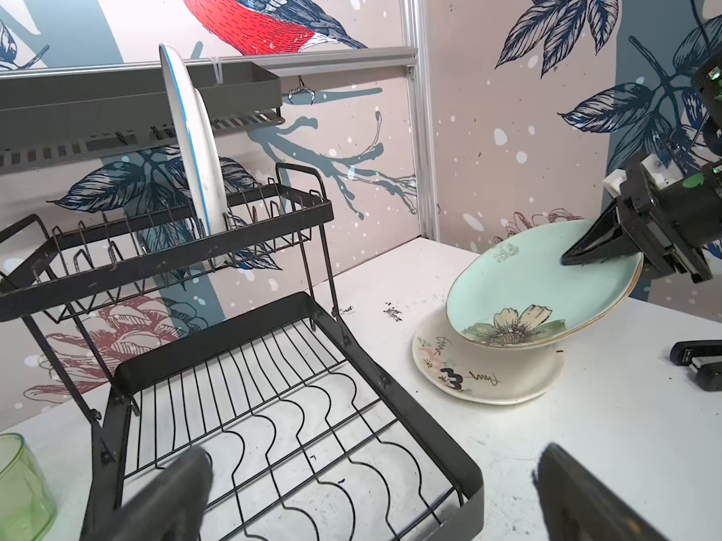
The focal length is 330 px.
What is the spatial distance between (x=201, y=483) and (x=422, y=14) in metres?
0.882

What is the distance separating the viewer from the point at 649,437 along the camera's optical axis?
33.2 centimetres

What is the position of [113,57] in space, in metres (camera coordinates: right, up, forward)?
(-0.374, 0.302, 0.513)

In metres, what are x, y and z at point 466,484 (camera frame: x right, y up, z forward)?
(0.092, -0.173, 0.288)

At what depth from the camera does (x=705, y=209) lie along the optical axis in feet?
0.866

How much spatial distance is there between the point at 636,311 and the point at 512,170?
33.1 centimetres

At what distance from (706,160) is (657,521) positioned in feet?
1.450

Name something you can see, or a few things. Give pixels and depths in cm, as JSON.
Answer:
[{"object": "mint plate", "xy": [539, 281], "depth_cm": 38.0}, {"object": "cream floral plate", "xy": [489, 376], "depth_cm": 42.7}]

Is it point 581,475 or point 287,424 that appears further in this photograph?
point 287,424

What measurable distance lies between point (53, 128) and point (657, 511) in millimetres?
679

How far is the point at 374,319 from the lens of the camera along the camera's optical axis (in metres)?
0.595

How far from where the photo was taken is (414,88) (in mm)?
801

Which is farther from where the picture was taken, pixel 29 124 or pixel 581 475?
pixel 29 124

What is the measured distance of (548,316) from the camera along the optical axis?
336mm

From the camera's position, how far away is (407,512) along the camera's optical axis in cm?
30.7

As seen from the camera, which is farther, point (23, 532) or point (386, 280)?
point (386, 280)

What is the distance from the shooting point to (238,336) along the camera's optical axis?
545mm

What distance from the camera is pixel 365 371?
1.403ft
